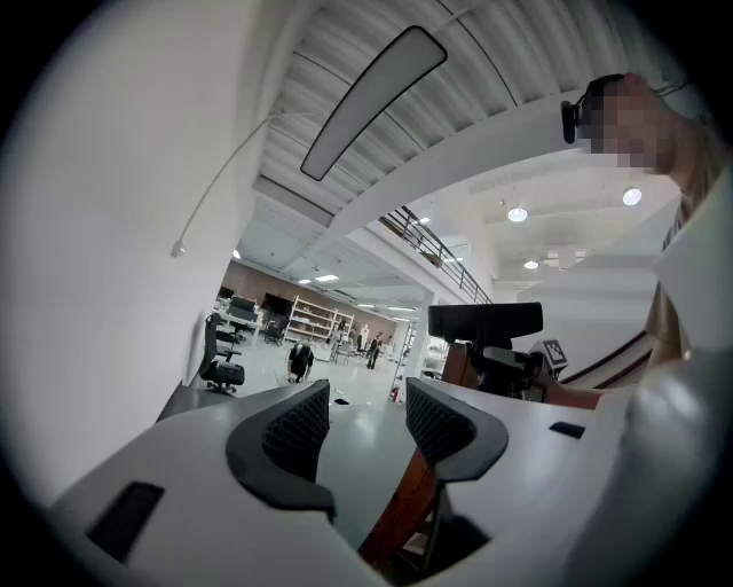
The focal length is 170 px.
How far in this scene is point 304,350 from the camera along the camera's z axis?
2.933 m

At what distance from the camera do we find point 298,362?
9.509 feet

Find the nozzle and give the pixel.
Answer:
(486, 325)

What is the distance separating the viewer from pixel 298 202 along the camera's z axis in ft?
6.287

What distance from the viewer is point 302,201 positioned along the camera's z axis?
1944 millimetres

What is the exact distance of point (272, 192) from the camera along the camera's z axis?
172.5 centimetres
